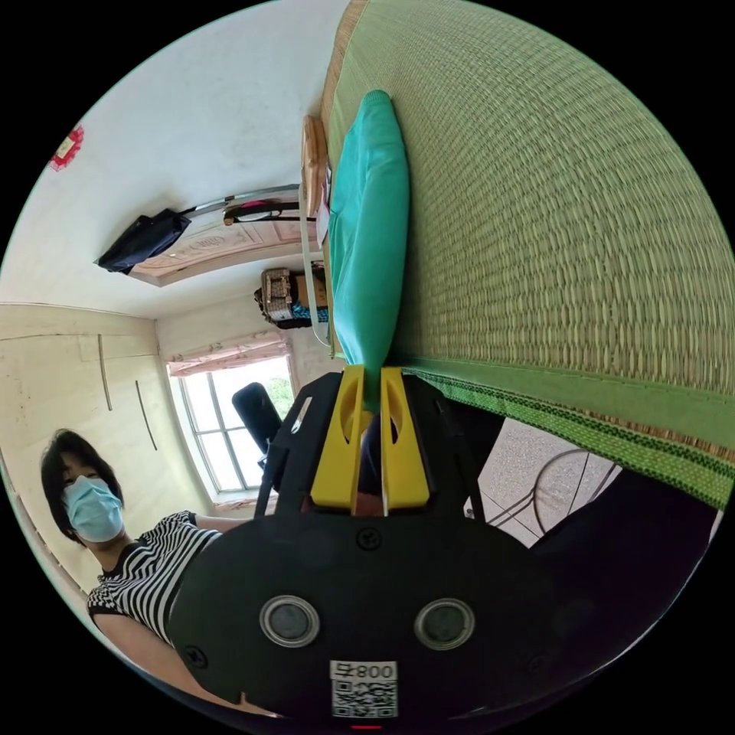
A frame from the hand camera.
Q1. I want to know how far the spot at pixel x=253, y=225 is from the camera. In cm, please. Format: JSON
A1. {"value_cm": 132.1}

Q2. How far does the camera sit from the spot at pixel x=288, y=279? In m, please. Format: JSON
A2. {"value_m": 2.225}

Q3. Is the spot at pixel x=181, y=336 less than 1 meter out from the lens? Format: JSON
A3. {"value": false}

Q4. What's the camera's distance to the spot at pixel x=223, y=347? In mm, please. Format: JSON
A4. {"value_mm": 2792}

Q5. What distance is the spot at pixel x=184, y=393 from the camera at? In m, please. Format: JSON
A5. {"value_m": 2.890}

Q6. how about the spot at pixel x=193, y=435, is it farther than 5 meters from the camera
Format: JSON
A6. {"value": false}

